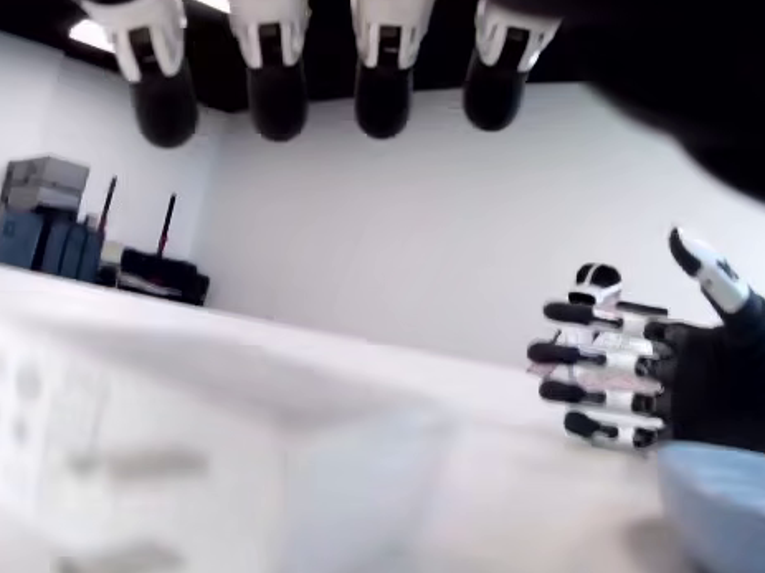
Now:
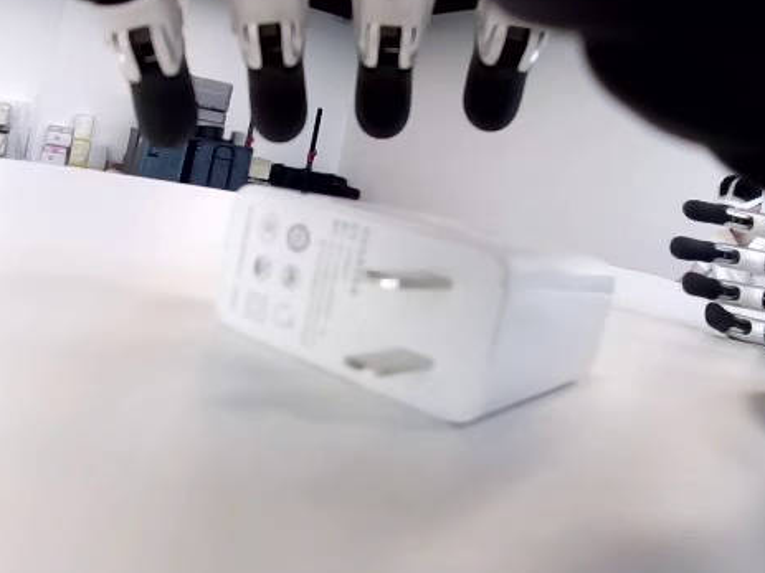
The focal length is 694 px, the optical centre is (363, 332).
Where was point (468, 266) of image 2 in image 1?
[227, 441]
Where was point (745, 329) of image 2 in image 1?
[611, 434]
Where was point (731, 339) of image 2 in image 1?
[594, 446]
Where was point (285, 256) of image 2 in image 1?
[14, 405]
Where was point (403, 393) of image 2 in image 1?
out of view
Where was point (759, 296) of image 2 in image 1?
[628, 399]
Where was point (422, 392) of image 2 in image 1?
out of view
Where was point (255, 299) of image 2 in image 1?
out of view
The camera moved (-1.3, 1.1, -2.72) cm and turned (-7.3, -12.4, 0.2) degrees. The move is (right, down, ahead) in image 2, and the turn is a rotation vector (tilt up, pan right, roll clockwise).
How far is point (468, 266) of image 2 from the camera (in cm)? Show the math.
Match in image 1: (227, 441)
Lens distortion: small
Corrected for the turn = (227, 441) rotated by (7.3, 12.4, -0.2) degrees = (380, 350)
Disparity in x = 380 − 468 = -88 px
Pixels from centre = 380 − 363 = 17 px
Depth = (focal length × move right − pixels from centre × move ahead) ÷ disparity = (694 × (-1.3) − 17 × (-2.72)) ÷ (-88) = (-902.2 − (-46.24)) ÷ (-88) = -855.96 ÷ (-88) = 9.7 cm
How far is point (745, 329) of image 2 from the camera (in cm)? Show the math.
Match in image 1: (611, 434)
Lens distortion: too large to triangulate
Depth by eye ≈ 30.4 cm
